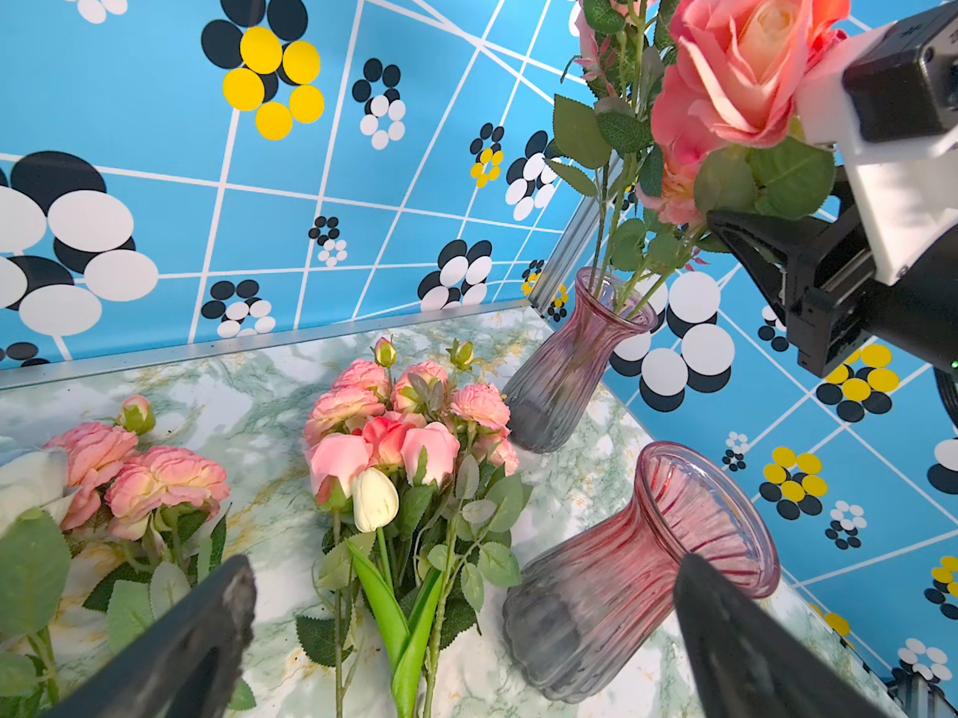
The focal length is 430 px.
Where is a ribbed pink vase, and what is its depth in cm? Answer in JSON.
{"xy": [591, 600], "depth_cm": 32.5}
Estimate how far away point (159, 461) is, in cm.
31.7
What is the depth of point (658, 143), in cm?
29.5
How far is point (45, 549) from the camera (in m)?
0.247
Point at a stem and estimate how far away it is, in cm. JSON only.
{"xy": [335, 512], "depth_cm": 36.1}
